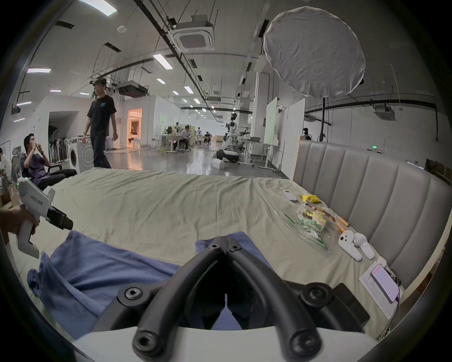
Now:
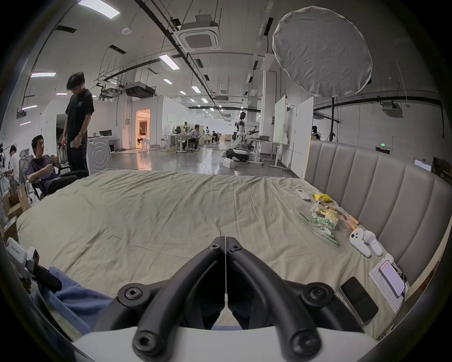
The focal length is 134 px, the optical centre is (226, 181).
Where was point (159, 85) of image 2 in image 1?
[152, 85]
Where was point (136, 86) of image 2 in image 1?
[129, 85]
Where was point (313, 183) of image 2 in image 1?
[302, 183]
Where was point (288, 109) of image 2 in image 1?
[279, 110]
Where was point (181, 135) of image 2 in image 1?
[172, 136]
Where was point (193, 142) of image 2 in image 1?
[184, 143]
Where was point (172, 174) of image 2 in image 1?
[157, 174]
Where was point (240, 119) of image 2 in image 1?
[231, 120]
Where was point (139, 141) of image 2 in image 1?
[130, 140]
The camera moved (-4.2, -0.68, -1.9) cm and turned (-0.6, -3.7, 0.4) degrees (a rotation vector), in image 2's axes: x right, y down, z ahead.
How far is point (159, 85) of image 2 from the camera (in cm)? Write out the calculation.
Same point in image 1: (152, 85)
Lens distortion: too large to triangulate
Estimated depth ≈ 551.3 cm
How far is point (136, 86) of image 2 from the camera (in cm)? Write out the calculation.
Same point in image 1: (129, 85)
Lens distortion: too large to triangulate
Estimated depth ≈ 433.4 cm
